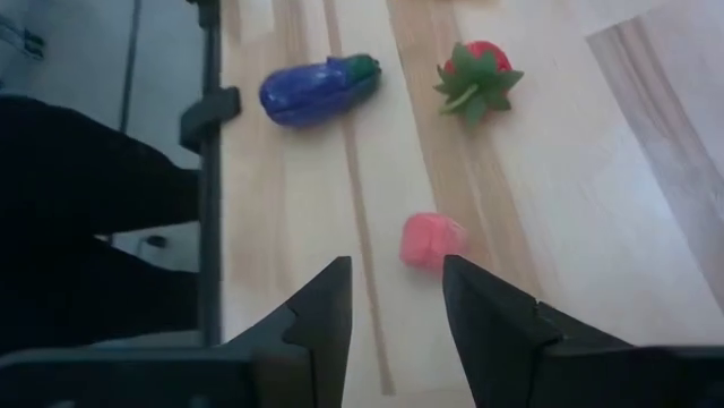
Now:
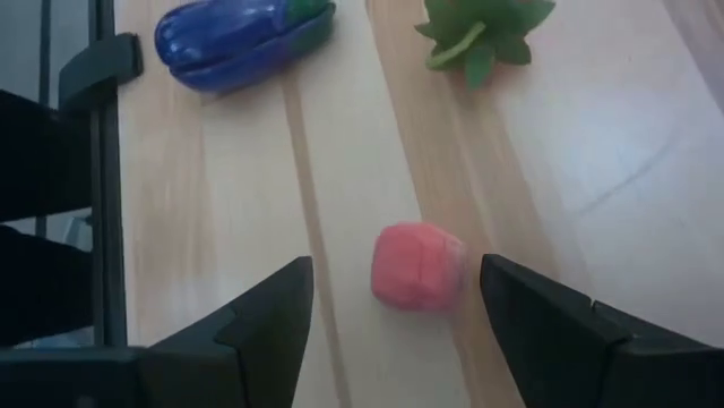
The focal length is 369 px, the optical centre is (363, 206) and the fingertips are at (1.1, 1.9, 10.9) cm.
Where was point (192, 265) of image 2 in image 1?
[274, 255]
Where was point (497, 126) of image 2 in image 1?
[490, 150]
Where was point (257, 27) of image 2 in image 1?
[328, 85]
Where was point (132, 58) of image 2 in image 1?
[234, 103]
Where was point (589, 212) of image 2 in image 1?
[552, 212]
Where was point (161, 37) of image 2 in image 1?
[263, 92]
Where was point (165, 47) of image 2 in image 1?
[266, 98]
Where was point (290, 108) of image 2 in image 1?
[347, 138]
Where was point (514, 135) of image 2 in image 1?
[501, 157]
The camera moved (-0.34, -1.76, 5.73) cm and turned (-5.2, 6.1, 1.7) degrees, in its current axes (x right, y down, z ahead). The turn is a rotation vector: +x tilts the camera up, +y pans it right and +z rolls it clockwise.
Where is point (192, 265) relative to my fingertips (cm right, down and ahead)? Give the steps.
Match in image 1: (274, 255)
Lens distortion: small
With the camera's turn undone = (274, 255) rotated by (5.2, -6.1, -1.7) degrees = (233, 225)
Disparity in x = 233 - 192 = 41 px
Pixels from centre = 233 - 363 = -130 px
Depth = (focal length · move right - pixels from centre · move ahead) / disparity = (369 · (-0.34) - (-130) · 5.73) / 41 = (-125.46 - (-744.9)) / 41 = 619.44 / 41 = 15.1 cm
Right of the camera = (x - centre x) · depth / focal length = (192 - 363) · 15.1 / 369 = -7.0 cm
Down from the camera = (y - centre y) · depth / focal length = (265 - 206) · 15.1 / 369 = 2.4 cm
Offset = (right, down, depth) - fingertips = (-7.0, 2.4, 15.1) - (1.1, 1.9, 10.9) = (-8.1, 0.5, 4.2) cm
Is that point where the fingertips would close? no
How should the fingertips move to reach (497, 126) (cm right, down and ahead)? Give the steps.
Match in image 1: (490, 150)
Lens distortion: small
With the camera's turn undone = (490, 150) rotated by (5.2, -6.1, -1.7) degrees = (447, 114)
Disparity in x = 447 - 497 = -50 px
Pixels from centre = 447 - 363 = 84 px
Depth = (focal length · move right - pixels from centre · move ahead) / disparity = (369 · (-0.34) - 84 · 5.73) / (-50) = (-125.46 - 481.32) / (-50) = -606.78 / (-50) = 12.1 cm
Right of the camera = (x - centre x) · depth / focal length = (497 - 363) · 12.1 / 369 = 4.4 cm
Down from the camera = (y - centre y) · depth / focal length = (126 - 206) · 12.1 / 369 = -2.6 cm
Offset = (right, down, depth) - fingertips = (4.4, -2.6, 12.1) - (1.1, 1.9, 10.9) = (3.3, -4.5, 1.2) cm
Is that point where the fingertips would close? no
